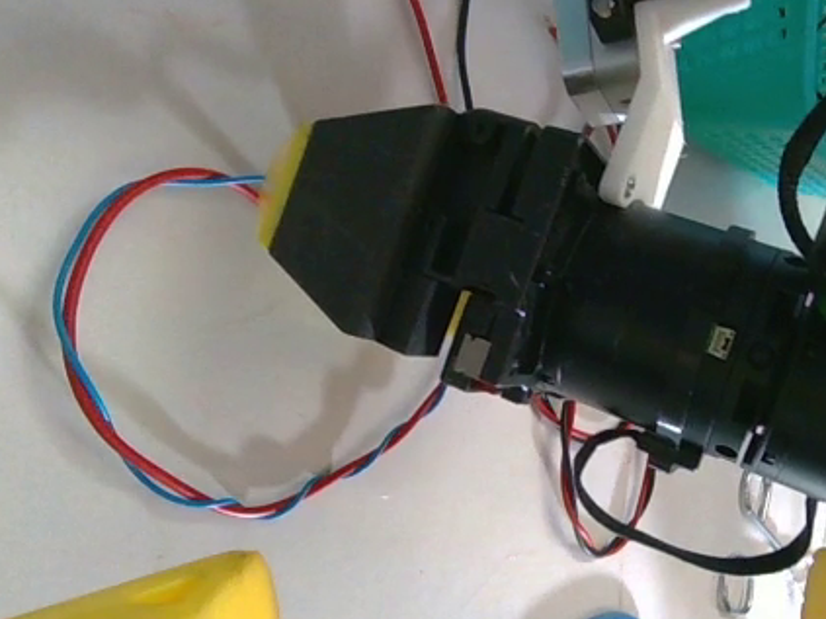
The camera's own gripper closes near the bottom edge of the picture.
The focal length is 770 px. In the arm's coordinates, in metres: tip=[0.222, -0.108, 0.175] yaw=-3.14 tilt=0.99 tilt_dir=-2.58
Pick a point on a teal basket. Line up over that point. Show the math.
Teal basket: pixel (756, 69)
Where the gripper would land: (33, 449)
Gap right in the image ≈ 0.266 m
Gap up in the image ≈ 0.144 m
Image right, in the arm's axes = (cos(yaw), sin(yaw)) = (cos(-3.14), sin(-3.14)) = (-1.000, -0.002)
Image up, in the arm's axes = (-sin(yaw), cos(yaw)) = (0.002, -1.000)
Move = gap right × image right + gap up × image up = 0.266 × (-1.000, -0.002) + 0.144 × (0.002, -1.000) = (-0.266, -0.145) m
Target = tip + move = (0.222, -0.108) + (-0.266, -0.145) = (-0.044, -0.253) m
Length of the move = √((-0.266)² + (-0.145)²) = 0.303 m
Already lined up (within 0.02 m)? 0.303 ≥ 0.02, so no
